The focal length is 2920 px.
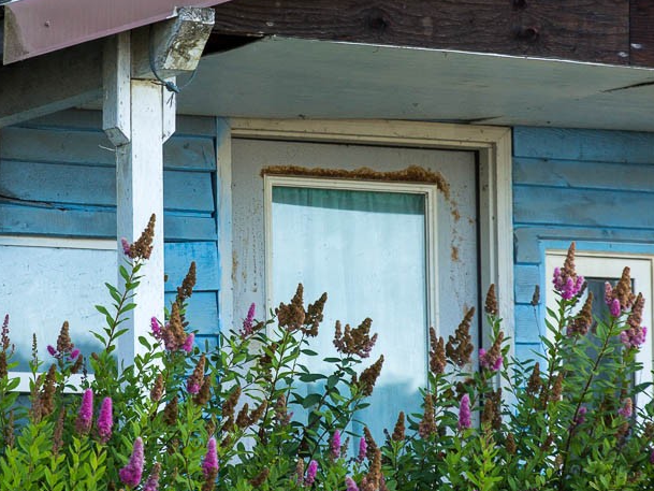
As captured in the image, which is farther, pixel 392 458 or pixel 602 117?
pixel 602 117

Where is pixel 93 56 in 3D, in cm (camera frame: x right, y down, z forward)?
(-71, -58, 888)

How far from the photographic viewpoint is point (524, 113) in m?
11.7

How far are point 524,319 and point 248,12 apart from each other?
4040mm

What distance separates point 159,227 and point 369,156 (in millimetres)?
3680

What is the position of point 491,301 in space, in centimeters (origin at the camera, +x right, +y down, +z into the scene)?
(47, 16, 834)

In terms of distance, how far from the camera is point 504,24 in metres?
9.36

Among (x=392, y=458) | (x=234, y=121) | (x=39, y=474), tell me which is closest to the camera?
(x=39, y=474)

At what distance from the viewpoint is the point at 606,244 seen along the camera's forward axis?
12746 mm

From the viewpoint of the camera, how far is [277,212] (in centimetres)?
1207

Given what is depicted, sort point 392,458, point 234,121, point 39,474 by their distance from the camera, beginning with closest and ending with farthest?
point 39,474, point 392,458, point 234,121

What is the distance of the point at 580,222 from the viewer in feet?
41.6

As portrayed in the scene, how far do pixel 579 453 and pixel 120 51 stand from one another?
72.3 inches

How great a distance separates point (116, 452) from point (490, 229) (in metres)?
5.59

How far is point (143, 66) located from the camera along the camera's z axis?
863cm

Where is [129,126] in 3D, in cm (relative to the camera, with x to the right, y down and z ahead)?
(-59, -35, 868)

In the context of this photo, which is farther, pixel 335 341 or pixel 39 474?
pixel 335 341

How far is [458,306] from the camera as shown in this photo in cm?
1254

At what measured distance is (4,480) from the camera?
6.34 meters

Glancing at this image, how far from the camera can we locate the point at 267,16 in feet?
28.7

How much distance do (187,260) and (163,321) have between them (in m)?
2.70

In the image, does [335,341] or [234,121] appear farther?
[234,121]

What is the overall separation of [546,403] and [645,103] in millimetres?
3421
